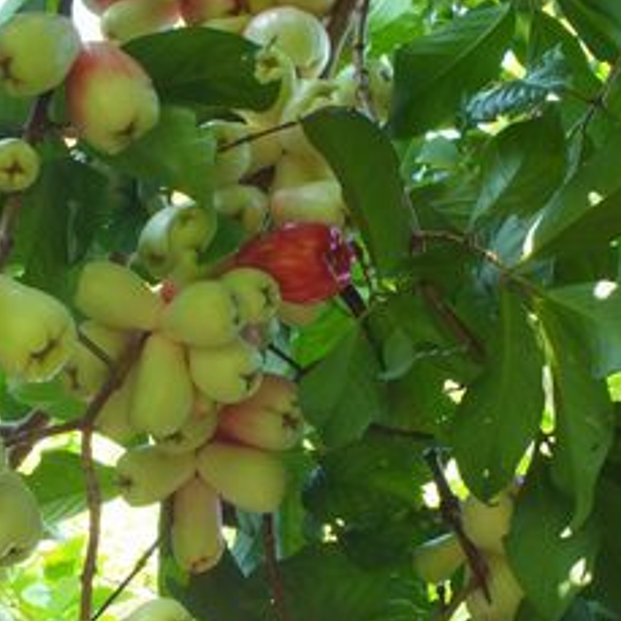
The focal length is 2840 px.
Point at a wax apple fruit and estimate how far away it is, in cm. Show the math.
Pixel: (109, 98)
Endpoints: (96, 44), (123, 147)
Size in pixels = sqrt((123 - 96)^2 + (147 - 44)^2) = 106 px
Actual size ≈ 4.7 cm
Distance = focal length * actual size / size in pixels = 2840 * 4.7 / 106 = 125.9 cm
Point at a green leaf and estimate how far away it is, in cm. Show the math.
Pixel: (576, 410)
Endpoints: (562, 307), (584, 522)
Size in pixels = sqrt((584 - 562)^2 + (522 - 307)^2) = 216 px
Actual size ≈ 9.6 cm
Distance = focal length * actual size / size in pixels = 2840 * 9.6 / 216 = 126.2 cm
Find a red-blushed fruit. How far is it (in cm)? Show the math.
Pixel: (302, 258)
Endpoints: (239, 250), (351, 267)
Size in pixels = sqrt((351 - 239)^2 + (267 - 250)^2) = 113 px
Actual size ≈ 5.0 cm
Distance = focal length * actual size / size in pixels = 2840 * 5.0 / 113 = 125.7 cm
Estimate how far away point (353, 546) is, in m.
1.437
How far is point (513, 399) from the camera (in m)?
1.272
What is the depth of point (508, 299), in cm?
127.2
